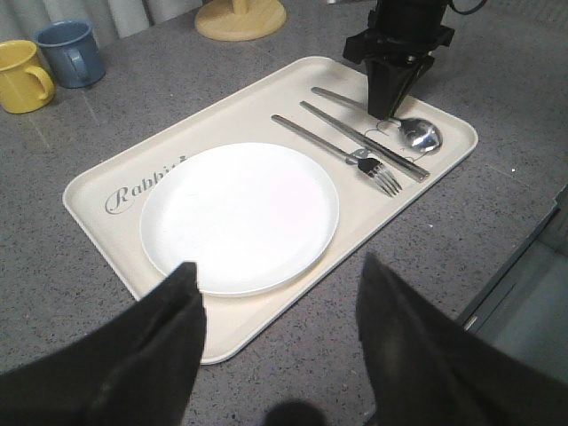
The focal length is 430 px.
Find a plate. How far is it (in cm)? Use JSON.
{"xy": [239, 217], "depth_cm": 41.3}
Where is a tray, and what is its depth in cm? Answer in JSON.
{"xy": [106, 226], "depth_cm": 42.1}
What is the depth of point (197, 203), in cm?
42.9
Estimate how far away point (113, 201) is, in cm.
44.5
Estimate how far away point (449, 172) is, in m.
0.444
